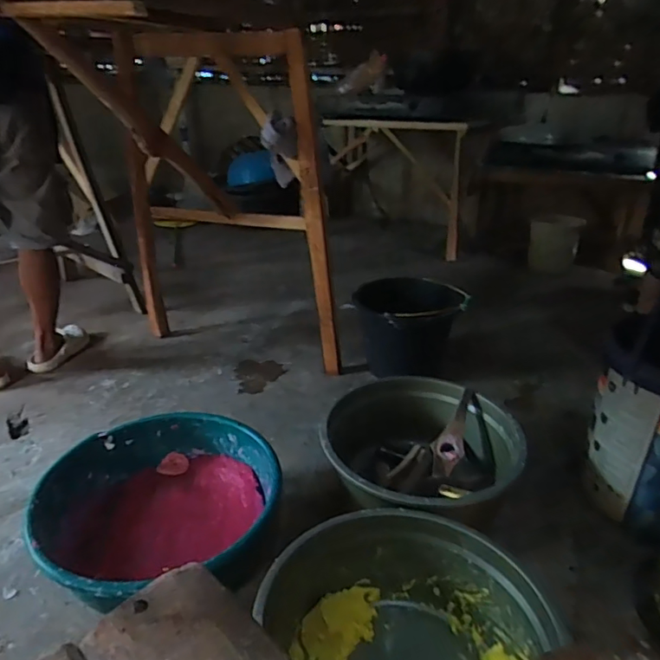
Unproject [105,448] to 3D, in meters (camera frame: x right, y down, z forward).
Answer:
(-0.463, 0.243, 1.081)

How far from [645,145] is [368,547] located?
165.5cm

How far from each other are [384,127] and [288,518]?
211.5cm

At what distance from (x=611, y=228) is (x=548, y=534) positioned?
1.584m

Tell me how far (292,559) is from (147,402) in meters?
0.784

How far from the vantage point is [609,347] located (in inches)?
40.43

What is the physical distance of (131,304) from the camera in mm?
2010

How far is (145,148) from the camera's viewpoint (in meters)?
1.229

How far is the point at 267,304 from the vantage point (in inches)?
84.40

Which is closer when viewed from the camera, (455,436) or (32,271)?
(455,436)

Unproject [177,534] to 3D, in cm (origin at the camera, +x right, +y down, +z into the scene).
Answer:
(-28.0, 37.5, 96.1)

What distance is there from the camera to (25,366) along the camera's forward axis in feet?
5.266

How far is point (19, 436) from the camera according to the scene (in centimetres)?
134.5

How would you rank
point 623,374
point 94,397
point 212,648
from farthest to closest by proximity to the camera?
point 94,397 → point 623,374 → point 212,648

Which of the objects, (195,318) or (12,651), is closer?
(12,651)

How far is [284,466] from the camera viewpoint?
49.30 inches

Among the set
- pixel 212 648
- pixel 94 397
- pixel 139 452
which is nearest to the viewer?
pixel 212 648

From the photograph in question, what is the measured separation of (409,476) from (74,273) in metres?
1.806

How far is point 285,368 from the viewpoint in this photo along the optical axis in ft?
5.391

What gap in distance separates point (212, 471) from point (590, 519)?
0.774 meters

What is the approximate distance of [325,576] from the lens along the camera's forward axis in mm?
874

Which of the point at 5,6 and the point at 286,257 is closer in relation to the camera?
the point at 5,6

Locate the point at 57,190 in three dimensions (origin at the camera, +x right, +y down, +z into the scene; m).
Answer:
(-0.747, -0.381, 1.439)
